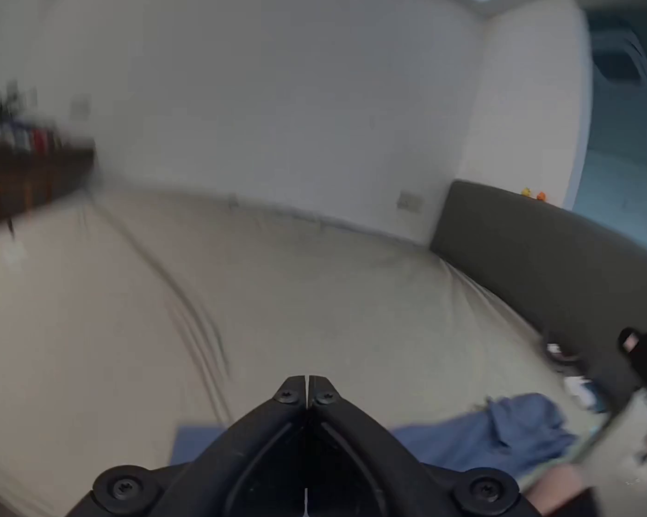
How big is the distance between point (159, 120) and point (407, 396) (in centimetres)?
162.0

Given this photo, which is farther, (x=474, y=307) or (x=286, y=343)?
(x=474, y=307)

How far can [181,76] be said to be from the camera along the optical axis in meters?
1.07

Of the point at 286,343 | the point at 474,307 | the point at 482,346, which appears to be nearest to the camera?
the point at 286,343

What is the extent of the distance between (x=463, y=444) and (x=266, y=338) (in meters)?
0.37

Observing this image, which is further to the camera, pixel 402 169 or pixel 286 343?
pixel 402 169

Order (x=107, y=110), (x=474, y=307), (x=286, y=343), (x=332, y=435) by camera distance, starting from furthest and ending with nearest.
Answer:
(x=107, y=110)
(x=474, y=307)
(x=286, y=343)
(x=332, y=435)

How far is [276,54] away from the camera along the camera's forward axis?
1131 mm

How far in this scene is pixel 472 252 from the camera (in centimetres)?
129.3

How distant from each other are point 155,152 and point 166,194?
0.35 metres

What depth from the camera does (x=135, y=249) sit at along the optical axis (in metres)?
0.55

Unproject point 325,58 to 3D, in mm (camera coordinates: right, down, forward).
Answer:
(27, -1096, 1183)

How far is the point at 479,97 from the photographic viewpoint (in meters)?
1.36

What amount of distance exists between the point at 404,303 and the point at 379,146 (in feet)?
3.42

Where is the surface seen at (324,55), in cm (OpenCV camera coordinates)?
(2.5, -111.7, 117.3)

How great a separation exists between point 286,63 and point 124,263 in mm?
1290

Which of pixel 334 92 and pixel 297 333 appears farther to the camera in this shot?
pixel 334 92

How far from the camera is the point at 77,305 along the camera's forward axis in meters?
0.31

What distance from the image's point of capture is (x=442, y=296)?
884mm

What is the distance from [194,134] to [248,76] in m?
0.43

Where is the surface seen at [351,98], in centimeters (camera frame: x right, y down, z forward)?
(16.9, -88.7, 129.3)

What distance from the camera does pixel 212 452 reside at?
5.4 cm

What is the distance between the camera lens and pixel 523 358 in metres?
0.61
